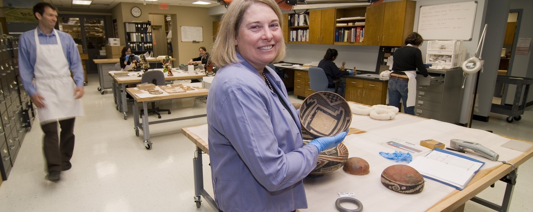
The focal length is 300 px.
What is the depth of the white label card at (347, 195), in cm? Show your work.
Edges: (338, 194), (355, 194)
Real size ≈ 7.9 cm
Apparent size = 355 − 338 = 17 px
Distance = focal length × real size / apparent size = 300 × 7.9 / 17 = 139.4 cm
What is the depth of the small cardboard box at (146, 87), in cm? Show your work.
Edges: (136, 86), (155, 85)
Real size ≈ 26.9 cm
Apparent size = √((155 − 136)² + (86 − 85)²) = 19 px
Distance = focal length × real size / apparent size = 300 × 26.9 / 19 = 424.7 cm
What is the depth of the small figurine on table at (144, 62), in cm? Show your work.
Edges: (140, 55), (147, 70)
Real size ≈ 30.5 cm
Apparent size = √((147 − 140)² + (70 − 55)²) = 17 px
Distance = focal length × real size / apparent size = 300 × 30.5 / 17 = 538.2 cm
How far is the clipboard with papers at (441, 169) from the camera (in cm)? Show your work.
Edges: (413, 158), (471, 180)
Real size ≈ 32.2 cm
Apparent size = √((471 − 413)² + (180 − 158)²) = 62 px
Distance = focal length × real size / apparent size = 300 × 32.2 / 62 = 155.8 cm
